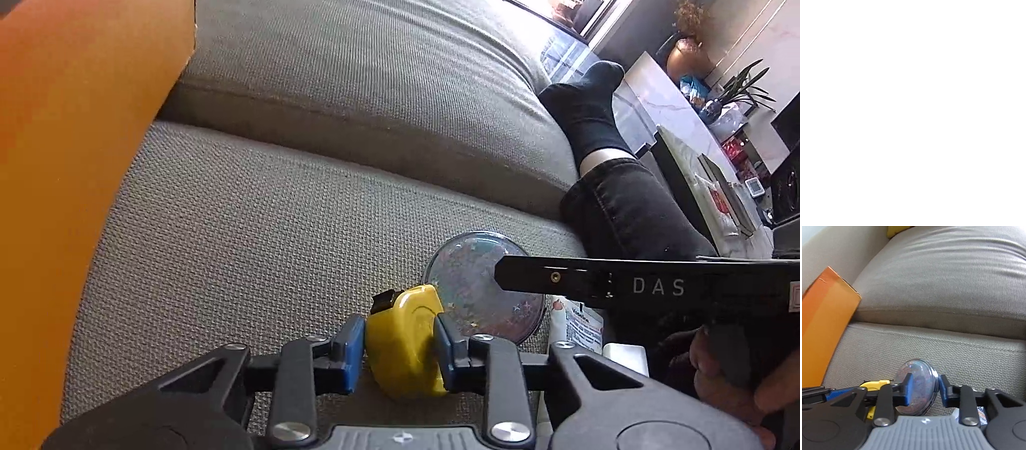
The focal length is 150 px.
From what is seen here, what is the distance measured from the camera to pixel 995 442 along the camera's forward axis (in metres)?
0.037

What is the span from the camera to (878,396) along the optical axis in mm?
80

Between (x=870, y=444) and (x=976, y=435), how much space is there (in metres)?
0.039

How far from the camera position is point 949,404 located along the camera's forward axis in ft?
0.299

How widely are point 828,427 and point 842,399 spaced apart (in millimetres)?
26

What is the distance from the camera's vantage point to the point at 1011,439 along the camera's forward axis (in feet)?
0.119

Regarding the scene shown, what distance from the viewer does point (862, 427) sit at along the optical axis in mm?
50

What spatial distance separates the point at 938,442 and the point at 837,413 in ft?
0.157

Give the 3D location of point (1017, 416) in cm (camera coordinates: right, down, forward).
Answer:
(4.5, 3.5, 4.7)

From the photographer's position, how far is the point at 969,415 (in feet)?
0.190

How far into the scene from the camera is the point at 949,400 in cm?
9.1

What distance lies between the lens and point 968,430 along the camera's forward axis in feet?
0.153

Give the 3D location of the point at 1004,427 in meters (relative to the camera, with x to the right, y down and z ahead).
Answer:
(0.035, 0.036, 0.043)

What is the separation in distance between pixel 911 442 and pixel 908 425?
0.038 ft

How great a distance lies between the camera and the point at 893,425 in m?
0.054

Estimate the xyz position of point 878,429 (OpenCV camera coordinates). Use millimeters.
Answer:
(-15, 36, 51)

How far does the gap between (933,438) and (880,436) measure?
2.0 centimetres
